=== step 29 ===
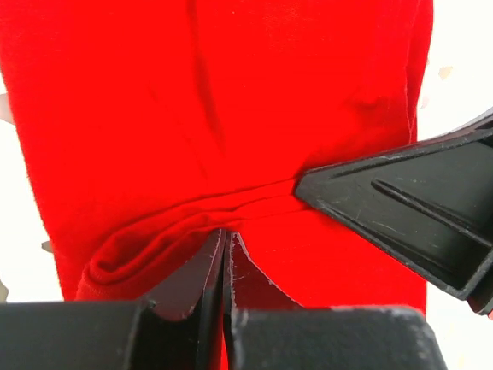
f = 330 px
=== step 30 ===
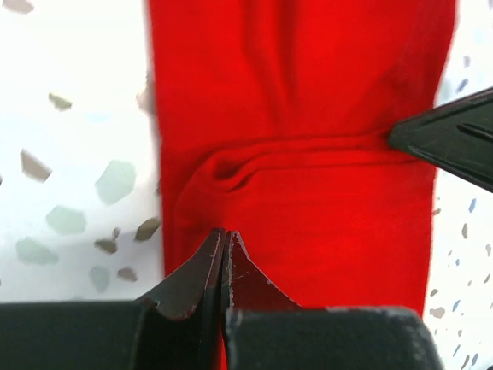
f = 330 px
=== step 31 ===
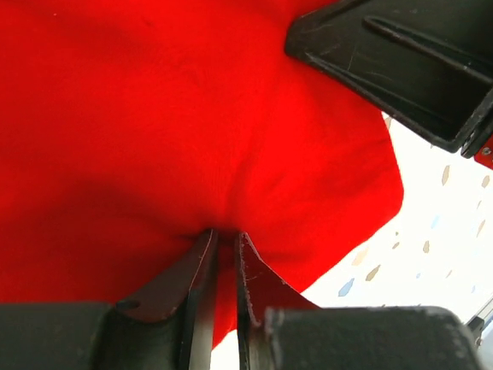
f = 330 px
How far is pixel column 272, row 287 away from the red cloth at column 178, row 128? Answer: 0.067 m
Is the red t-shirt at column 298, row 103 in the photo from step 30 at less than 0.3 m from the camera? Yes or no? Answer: yes
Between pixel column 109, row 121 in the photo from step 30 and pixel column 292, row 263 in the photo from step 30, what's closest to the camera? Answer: pixel column 109, row 121 in the photo from step 30
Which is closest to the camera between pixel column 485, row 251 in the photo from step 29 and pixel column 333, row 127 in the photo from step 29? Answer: pixel column 485, row 251 in the photo from step 29
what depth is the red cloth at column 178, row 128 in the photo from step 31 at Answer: 0.121 m
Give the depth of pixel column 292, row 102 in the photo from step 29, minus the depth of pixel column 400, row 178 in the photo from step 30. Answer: -0.056 m
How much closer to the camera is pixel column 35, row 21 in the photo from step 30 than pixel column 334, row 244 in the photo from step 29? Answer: 0.057 m
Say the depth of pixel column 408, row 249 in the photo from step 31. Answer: 0.292 m
